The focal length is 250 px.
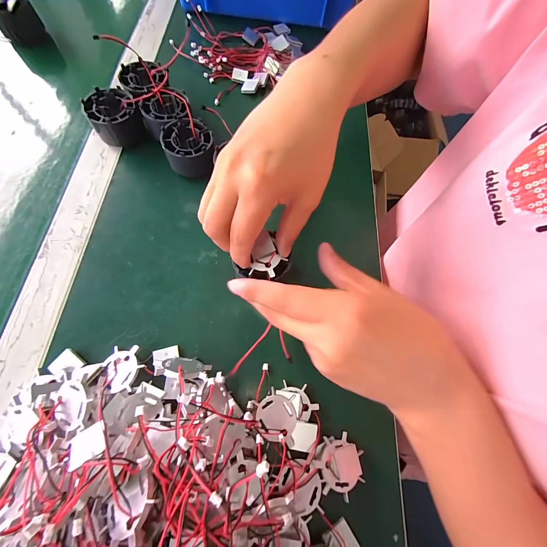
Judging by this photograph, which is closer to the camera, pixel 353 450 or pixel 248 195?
pixel 248 195

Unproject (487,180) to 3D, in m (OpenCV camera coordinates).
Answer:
(0.143, -0.062, 0.170)

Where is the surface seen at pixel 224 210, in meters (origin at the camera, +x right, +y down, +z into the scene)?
(-0.032, -0.041, 0.167)

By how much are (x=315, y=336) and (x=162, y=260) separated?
7.04 inches

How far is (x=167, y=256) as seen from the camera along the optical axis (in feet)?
0.836

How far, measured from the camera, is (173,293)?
0.240m

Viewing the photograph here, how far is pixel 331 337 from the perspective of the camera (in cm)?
13.8

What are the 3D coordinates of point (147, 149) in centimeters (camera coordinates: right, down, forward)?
(-14.6, -14.3, 29.5)

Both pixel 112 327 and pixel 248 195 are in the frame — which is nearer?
pixel 248 195

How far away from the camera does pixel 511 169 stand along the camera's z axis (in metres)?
0.157

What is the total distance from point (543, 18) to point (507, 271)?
16.7 cm

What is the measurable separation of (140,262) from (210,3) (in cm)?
40.8

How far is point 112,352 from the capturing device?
8.51 inches

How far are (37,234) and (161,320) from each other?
0.156 m

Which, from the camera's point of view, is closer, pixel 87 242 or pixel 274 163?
pixel 274 163

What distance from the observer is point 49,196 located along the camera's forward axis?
270mm

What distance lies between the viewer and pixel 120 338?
8.78 inches

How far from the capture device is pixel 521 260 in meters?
0.154

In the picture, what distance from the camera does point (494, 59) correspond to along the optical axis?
0.194 m

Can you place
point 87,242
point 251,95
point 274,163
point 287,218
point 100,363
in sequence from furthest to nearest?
1. point 251,95
2. point 87,242
3. point 100,363
4. point 287,218
5. point 274,163

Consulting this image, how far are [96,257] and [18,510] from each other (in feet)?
0.602

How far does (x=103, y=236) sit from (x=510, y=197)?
333mm

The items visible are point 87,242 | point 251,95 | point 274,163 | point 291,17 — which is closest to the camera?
point 274,163
